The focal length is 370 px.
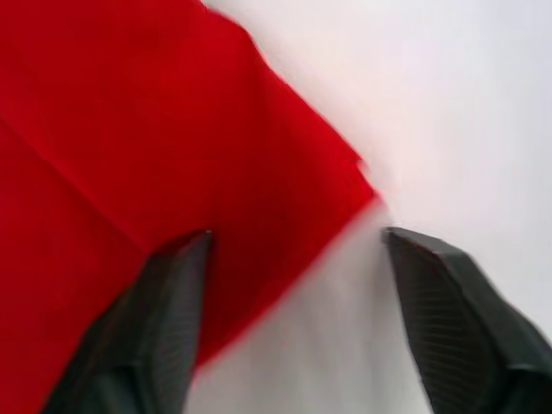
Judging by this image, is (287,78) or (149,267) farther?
(287,78)

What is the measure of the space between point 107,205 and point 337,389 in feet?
0.25

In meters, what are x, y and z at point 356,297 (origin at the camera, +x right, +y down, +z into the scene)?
(0.022, 0.025, 0.102)

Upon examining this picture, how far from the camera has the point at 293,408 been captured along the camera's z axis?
9.4 centimetres

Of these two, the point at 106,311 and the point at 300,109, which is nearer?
the point at 106,311

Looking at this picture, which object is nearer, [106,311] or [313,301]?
[106,311]

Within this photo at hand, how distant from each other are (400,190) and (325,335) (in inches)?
1.71

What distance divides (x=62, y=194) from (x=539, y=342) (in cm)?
11.2

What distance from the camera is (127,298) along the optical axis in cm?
6.5

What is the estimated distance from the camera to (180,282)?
0.08m

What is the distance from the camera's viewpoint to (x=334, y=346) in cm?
10.0

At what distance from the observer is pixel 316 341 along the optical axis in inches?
3.94

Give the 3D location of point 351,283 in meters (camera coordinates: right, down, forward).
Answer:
(0.020, 0.021, 0.101)

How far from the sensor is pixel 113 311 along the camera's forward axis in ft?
0.21

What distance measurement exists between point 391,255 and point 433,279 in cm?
1.8

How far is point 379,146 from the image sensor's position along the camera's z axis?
0.10 m

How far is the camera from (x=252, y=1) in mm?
108

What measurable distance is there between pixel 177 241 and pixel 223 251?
0.048 ft

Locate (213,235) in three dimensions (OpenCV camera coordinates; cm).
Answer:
(-1.5, 0.7, 9.2)

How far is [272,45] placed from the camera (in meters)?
0.11

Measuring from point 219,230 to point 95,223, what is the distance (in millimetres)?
34
